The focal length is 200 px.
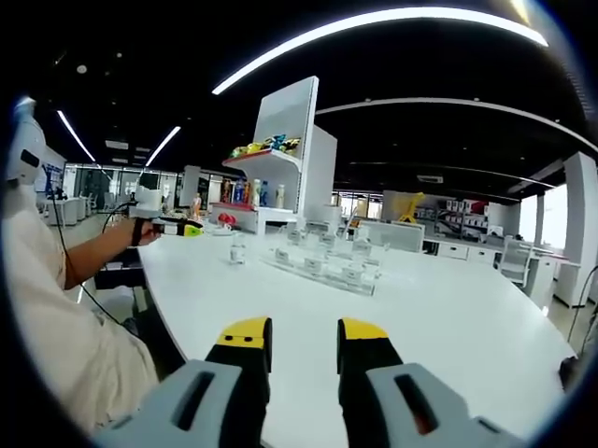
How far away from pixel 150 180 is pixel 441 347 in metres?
7.533

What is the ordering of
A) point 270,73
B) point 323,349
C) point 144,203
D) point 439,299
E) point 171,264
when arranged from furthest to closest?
point 270,73, point 171,264, point 439,299, point 144,203, point 323,349

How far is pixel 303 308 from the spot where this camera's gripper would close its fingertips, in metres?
0.240

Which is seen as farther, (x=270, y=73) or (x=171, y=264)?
(x=270, y=73)

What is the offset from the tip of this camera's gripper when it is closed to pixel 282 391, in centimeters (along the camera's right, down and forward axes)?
(-3.5, 11.4, 1.7)

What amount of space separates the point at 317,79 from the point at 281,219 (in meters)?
1.229

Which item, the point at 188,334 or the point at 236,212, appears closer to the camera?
the point at 188,334

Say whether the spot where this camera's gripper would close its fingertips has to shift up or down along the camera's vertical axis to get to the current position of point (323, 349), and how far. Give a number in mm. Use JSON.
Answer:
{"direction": "down", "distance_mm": 113}

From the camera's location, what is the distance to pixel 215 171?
6.159m

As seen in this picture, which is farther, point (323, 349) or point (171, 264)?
point (171, 264)

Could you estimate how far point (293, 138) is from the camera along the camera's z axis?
141.9 cm

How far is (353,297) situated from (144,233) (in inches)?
20.35

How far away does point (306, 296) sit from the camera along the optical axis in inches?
15.77

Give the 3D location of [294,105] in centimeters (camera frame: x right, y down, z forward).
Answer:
(-9.8, -99.2, 143.4)

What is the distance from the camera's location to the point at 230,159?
58.10 inches

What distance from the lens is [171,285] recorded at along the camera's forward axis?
0.327 meters

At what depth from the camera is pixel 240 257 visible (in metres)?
0.551

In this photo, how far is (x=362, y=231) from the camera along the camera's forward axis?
514 millimetres

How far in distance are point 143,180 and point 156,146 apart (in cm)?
134.6

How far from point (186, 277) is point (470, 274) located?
39.17 inches

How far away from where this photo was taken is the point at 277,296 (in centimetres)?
38.3

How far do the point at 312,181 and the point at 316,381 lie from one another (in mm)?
3388

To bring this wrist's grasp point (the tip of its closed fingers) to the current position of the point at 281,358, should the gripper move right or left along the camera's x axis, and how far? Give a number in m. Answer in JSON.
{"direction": "left", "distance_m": 0.041}

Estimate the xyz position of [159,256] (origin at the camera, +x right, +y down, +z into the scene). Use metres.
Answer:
(-0.450, 0.097, 0.475)

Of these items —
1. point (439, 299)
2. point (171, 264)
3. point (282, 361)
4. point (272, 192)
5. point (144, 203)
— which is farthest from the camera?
point (272, 192)

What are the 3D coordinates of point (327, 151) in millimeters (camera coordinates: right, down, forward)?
(417, -1445, 3711)

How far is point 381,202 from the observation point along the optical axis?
5.578 meters
